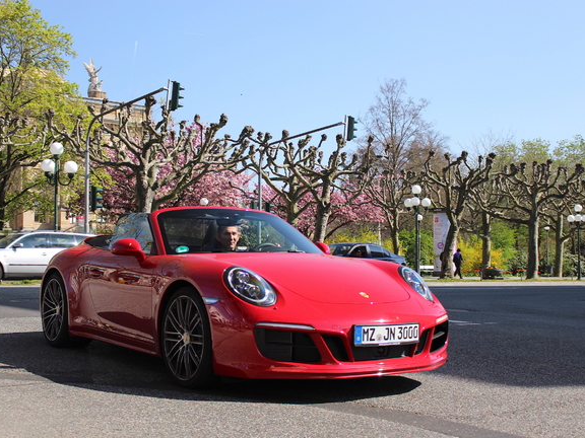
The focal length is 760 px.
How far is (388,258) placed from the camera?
31.7 m

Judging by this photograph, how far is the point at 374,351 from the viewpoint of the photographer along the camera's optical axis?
4.70 metres

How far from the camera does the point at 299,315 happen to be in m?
4.59

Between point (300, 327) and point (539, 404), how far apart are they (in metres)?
1.57

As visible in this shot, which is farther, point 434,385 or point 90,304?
point 90,304

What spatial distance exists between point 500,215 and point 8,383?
4020 centimetres

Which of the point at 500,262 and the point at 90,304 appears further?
the point at 500,262

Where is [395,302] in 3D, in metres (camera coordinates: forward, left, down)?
(4.99, -0.68, 0.55)

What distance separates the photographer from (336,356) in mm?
4573

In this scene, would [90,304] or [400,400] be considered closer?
[400,400]

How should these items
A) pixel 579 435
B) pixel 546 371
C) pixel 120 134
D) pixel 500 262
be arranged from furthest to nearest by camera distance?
pixel 500 262 > pixel 120 134 > pixel 546 371 > pixel 579 435

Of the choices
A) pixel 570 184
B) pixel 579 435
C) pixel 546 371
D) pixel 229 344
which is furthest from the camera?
pixel 570 184

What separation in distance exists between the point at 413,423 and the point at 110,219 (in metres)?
48.3

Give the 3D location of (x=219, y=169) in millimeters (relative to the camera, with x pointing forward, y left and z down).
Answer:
(35764, 3434, -2329)

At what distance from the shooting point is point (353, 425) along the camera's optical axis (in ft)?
13.0

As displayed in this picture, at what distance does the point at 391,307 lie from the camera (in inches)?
193

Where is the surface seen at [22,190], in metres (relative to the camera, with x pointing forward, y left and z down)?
(43.78, 15.59, -1.67)

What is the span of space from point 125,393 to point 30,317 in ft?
18.8

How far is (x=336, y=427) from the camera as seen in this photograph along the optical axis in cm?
393

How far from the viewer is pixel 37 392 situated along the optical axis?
4.82 metres

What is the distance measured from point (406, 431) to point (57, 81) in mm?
39493

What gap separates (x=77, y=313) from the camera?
21.8 ft

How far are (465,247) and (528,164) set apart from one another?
14713mm
